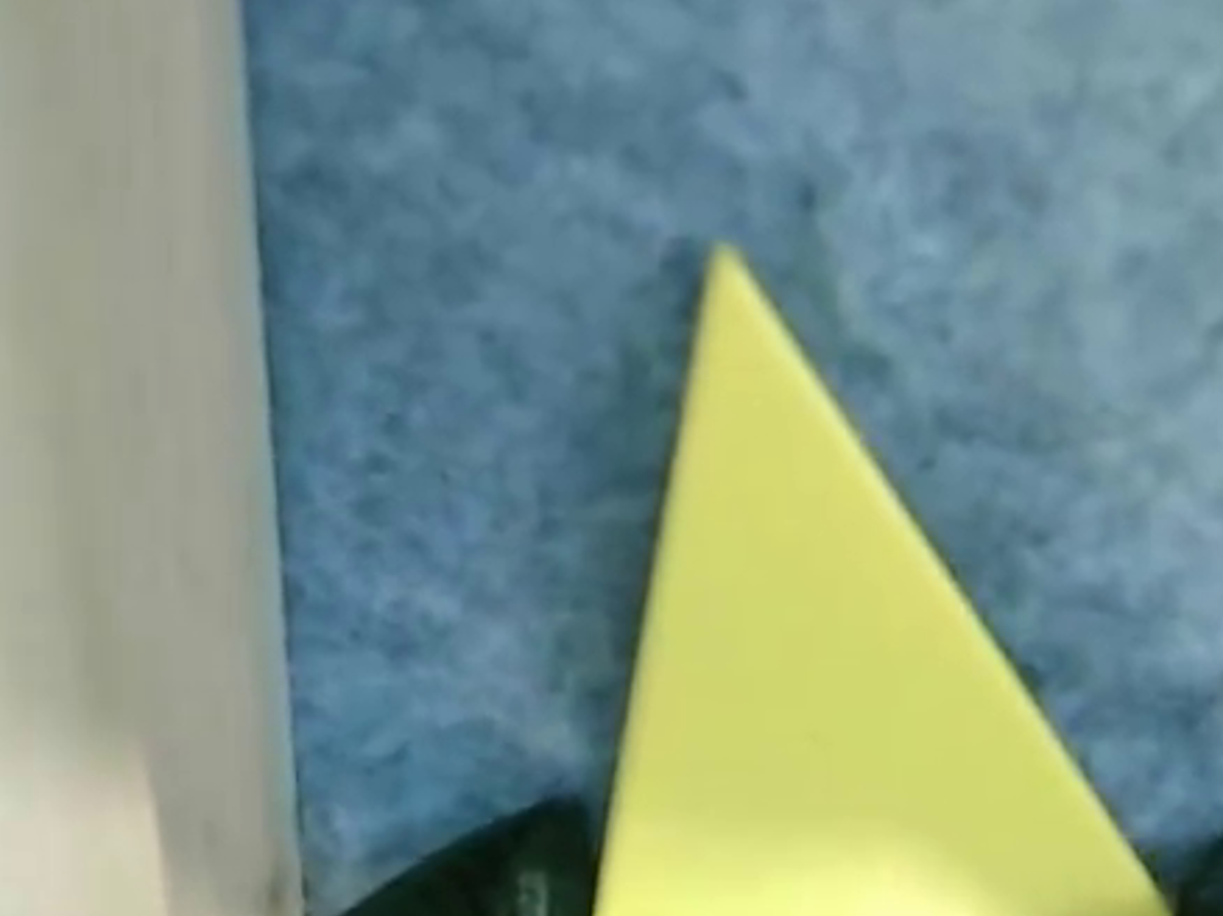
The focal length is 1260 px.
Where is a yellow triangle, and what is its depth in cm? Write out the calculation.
Location: (866, 864)
Edges: (624, 751), (1124, 842)
Apparent size = √((1124 − 624)² + (842 − 751)²) = 508 px
True size ≈ 4.3 cm
Distance = focal length × true size / apparent size = 1260 × 4.3 / 508 = 10.7 cm
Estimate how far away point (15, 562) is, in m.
0.106
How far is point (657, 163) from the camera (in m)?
0.094
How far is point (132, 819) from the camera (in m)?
0.115
